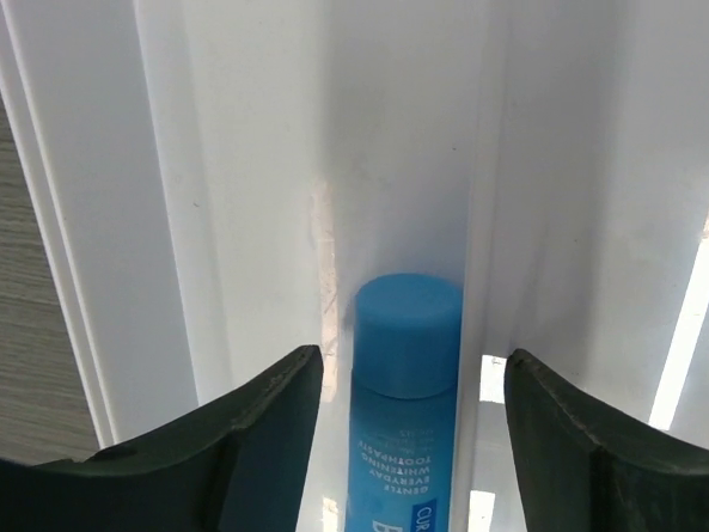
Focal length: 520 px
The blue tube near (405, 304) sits 23 mm from the gripper's fingertips.
